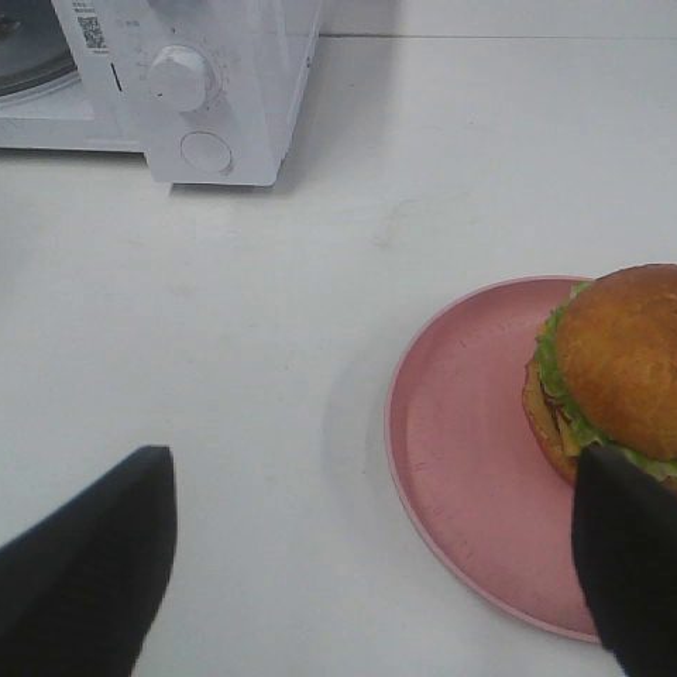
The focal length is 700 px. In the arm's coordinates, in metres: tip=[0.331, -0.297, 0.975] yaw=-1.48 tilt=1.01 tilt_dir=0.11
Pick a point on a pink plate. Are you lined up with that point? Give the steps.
Pink plate: at (484, 499)
Spot straight below the gripper: below the picture
Gap right in the picture ≈ 0.055 m
Gap up in the picture ≈ 0.095 m
Picture right, in the arm's axes = (cos(yaw), sin(yaw)) = (cos(-1.48), sin(-1.48)) = (0.091, -0.996)
Picture up, in the arm's axes = (-sin(yaw), cos(yaw)) = (0.996, 0.091)
Move = gap right * picture right + gap up * picture up = 0.055 * (0.091, -0.996) + 0.095 * (0.996, 0.091) = (0.100, -0.046) m
New position = tip + move = (0.331, -0.297) + (0.100, -0.046) = (0.431, -0.343) m
Length of the move = sqrt(0.100^2 + (-0.046)^2) = 0.110 m
Lined up (within 0.02 m)? 0.110 >= 0.02, so no
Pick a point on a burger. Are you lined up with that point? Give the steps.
Burger: at (653, 366)
Spot straight below the gripper: below the picture
Gap right in the picture ≈ 0.123 m
Gap up in the picture ≈ 0.120 m
Picture right, in the arm's axes = (cos(yaw), sin(yaw)) = (cos(-1.48), sin(-1.48)) = (0.091, -0.996)
Picture up, in the arm's axes = (-sin(yaw), cos(yaw)) = (0.996, 0.091)
Move = gap right * picture right + gap up * picture up = 0.123 * (0.091, -0.996) + 0.120 * (0.996, 0.091) = (0.131, -0.112) m
New position = tip + move = (0.331, -0.297) + (0.131, -0.112) = (0.462, -0.409) m
Length of the move = sqrt(0.131^2 + (-0.112)^2) = 0.172 m
Lined up (within 0.02 m)? 0.172 >= 0.02, so no
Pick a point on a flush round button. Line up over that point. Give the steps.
Flush round button: at (205, 151)
Spot straight below the gripper: below the picture
Gap right in the picture ≈ -0.120 m
Gap up in the picture ≈ 0.346 m
Picture right, in the arm's axes = (cos(yaw), sin(yaw)) = (cos(-1.48), sin(-1.48)) = (0.091, -0.996)
Picture up, in the arm's axes = (-sin(yaw), cos(yaw)) = (0.996, 0.091)
Move = gap right * picture right + gap up * picture up = -0.120 * (0.091, -0.996) + 0.346 * (0.996, 0.091) = (0.334, 0.151) m
New position = tip + move = (0.331, -0.297) + (0.334, 0.151) = (0.665, -0.146) m
Length of the move = sqrt(0.334^2 + 0.151^2) = 0.367 m
Already lined up (within 0.02 m)? 0.367 >= 0.02, so no
